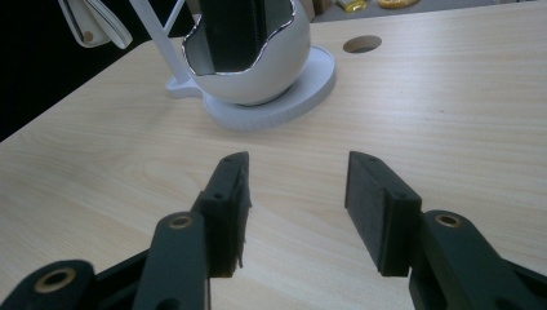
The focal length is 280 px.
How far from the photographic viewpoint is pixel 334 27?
1.405 ft

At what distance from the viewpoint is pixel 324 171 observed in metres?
0.234

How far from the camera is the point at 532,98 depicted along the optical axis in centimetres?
22.5

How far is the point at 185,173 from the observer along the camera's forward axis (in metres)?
0.284

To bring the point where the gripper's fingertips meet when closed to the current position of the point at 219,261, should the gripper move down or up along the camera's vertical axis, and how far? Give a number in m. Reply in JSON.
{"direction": "down", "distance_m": 0.023}

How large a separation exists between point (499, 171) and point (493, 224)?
4.4cm

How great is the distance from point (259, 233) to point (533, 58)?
0.294 m

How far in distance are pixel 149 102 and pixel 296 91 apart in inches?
9.91

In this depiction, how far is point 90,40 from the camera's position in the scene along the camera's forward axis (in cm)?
33.4

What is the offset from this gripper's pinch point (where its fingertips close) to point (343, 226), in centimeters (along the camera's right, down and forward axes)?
(4.0, 4.3, 8.1)

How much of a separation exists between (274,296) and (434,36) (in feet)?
1.109

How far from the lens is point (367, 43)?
36.7 cm

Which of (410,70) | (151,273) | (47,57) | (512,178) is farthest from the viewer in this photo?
(47,57)

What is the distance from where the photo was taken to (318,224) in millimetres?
201

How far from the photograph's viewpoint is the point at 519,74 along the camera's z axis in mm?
249

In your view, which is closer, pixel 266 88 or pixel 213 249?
pixel 213 249

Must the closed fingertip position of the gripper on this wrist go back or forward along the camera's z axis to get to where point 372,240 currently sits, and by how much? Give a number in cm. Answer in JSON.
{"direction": "back", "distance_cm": 3.1}

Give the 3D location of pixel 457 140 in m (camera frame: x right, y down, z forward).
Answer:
(0.144, -0.012, 0.217)

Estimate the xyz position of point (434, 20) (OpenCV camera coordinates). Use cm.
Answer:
(20.9, -17.5, 36.0)

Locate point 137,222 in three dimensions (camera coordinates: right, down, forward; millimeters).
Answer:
(-124, 62, 255)

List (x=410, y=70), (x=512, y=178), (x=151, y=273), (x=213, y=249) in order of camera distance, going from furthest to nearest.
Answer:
(x=410, y=70) → (x=512, y=178) → (x=213, y=249) → (x=151, y=273)

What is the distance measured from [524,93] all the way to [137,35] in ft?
2.804

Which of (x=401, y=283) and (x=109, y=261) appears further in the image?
(x=109, y=261)

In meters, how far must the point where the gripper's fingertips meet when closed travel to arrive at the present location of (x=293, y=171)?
0.132

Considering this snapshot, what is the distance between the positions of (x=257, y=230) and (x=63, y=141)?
0.377 meters

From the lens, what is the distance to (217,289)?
18.8 centimetres
